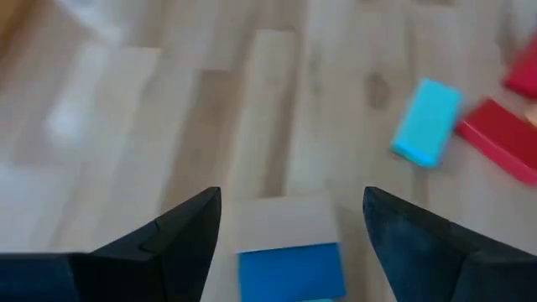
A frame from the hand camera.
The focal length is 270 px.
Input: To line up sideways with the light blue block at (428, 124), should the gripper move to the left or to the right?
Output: Right.
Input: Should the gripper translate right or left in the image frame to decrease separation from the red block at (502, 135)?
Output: Right.
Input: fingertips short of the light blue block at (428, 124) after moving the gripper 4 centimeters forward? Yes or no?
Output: Yes.
